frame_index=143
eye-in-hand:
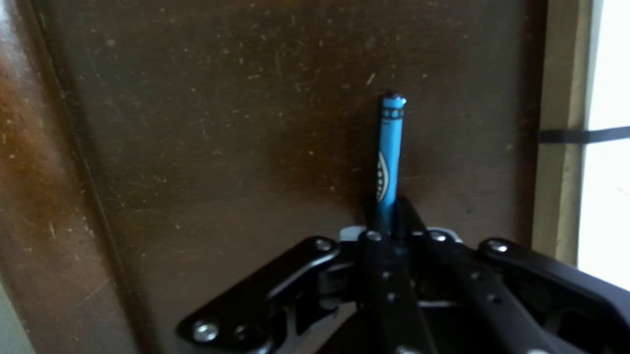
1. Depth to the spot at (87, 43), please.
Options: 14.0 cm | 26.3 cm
14.0 cm
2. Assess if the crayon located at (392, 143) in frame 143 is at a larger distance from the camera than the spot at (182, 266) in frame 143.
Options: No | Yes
No
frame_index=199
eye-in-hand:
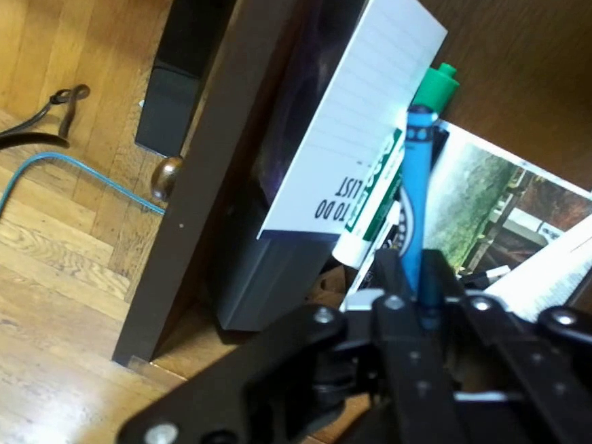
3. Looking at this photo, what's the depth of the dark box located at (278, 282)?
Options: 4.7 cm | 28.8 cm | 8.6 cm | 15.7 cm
28.8 cm
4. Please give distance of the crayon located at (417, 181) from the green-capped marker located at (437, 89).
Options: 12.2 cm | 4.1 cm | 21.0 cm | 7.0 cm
12.2 cm
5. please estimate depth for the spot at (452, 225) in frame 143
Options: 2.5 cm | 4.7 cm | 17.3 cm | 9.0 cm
17.3 cm
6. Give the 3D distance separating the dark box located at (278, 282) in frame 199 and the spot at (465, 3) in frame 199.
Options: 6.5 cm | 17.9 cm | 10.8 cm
17.9 cm
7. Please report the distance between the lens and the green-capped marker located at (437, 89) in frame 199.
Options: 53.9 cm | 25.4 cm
25.4 cm
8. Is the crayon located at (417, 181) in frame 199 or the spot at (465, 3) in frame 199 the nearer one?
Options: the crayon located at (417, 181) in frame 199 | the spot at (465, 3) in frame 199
the crayon located at (417, 181) in frame 199
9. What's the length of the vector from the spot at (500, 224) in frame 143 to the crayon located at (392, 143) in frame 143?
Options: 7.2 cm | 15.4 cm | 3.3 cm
7.2 cm
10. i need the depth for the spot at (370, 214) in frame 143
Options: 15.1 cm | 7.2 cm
15.1 cm
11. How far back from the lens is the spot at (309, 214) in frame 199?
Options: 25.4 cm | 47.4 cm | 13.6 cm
25.4 cm
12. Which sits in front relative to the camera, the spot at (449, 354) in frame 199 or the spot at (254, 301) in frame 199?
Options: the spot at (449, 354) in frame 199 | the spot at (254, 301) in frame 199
the spot at (449, 354) in frame 199
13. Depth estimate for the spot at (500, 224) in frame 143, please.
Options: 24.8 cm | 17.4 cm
17.4 cm
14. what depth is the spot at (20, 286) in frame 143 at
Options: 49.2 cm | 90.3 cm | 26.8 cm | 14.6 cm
14.6 cm
